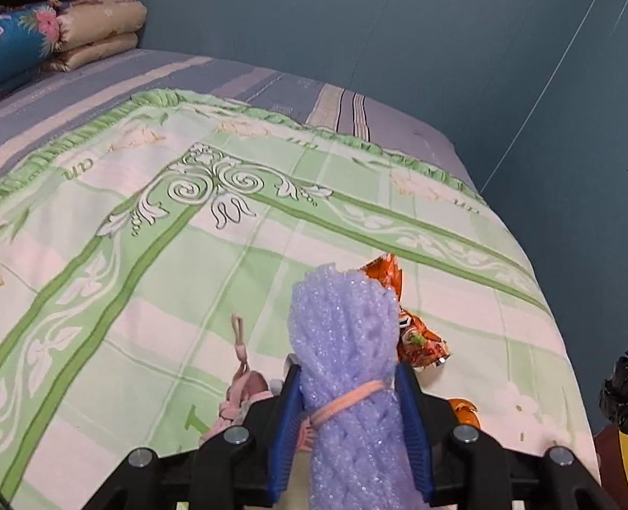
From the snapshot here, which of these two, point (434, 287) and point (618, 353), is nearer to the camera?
point (434, 287)

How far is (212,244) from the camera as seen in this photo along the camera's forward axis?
35.7 cm

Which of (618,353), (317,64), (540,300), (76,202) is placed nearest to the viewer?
(76,202)

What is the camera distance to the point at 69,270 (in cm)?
27.1

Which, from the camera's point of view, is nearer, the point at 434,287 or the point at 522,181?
the point at 434,287

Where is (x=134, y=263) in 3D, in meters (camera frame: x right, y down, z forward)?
(-0.189, 0.004, 0.303)

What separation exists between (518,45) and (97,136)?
5.481ft

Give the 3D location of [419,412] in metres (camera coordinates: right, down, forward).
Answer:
(0.029, 0.045, 0.081)

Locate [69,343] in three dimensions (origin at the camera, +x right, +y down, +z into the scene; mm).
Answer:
(-217, 68, 217)

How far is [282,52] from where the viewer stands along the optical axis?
1365 millimetres

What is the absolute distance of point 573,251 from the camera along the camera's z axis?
81.8 centimetres

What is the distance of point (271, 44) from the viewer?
1.35 meters

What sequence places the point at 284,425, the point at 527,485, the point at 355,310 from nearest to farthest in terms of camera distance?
the point at 527,485 < the point at 284,425 < the point at 355,310

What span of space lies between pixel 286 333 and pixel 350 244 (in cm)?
17.4

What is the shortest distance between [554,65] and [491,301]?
1538mm

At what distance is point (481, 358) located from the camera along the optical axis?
1.082 feet

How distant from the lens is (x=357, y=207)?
0.49 meters

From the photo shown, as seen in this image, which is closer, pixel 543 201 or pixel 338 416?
pixel 338 416

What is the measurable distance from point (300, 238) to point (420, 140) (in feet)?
2.95

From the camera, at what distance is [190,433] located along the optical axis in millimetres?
201

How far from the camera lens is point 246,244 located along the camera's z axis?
0.37 metres

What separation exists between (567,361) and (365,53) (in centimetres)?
147.6

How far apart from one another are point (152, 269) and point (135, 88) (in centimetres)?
85.9
